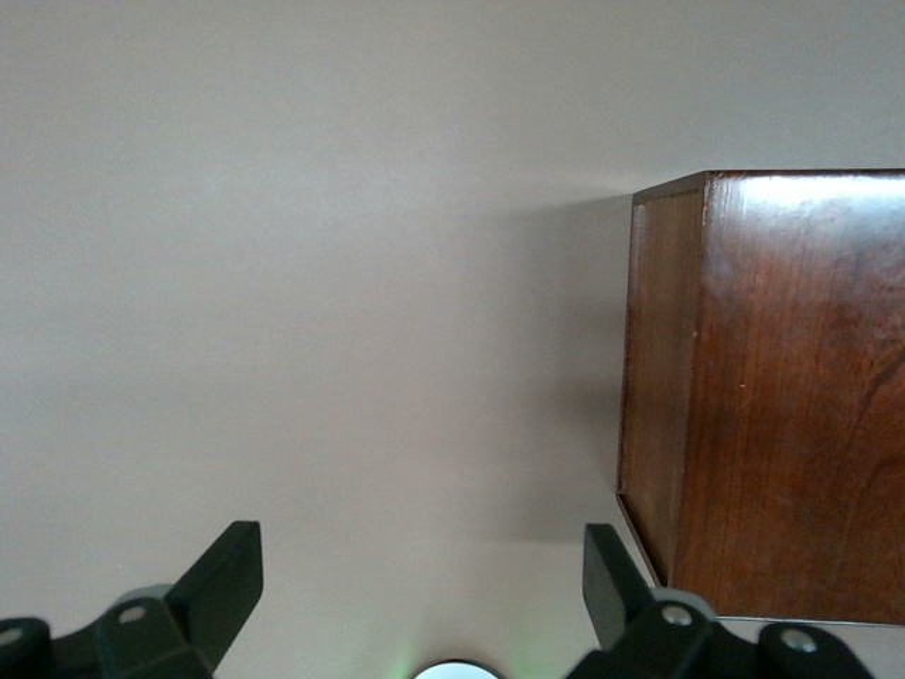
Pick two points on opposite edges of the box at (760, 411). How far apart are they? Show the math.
True size ≈ 33.8 cm
Edge pixels: (760, 171), (760, 616)
Apparent size = 616 − 171 = 445 px
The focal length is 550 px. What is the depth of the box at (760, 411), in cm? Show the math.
Depth = focal length × true size / apparent size = 550 × 33.8 / 445 = 41.8 cm
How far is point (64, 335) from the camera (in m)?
0.648
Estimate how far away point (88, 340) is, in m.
0.647
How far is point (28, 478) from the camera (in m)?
0.687
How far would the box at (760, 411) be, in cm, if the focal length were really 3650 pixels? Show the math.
Depth = focal length × true size / apparent size = 3650 × 33.8 / 445 = 277.2 cm
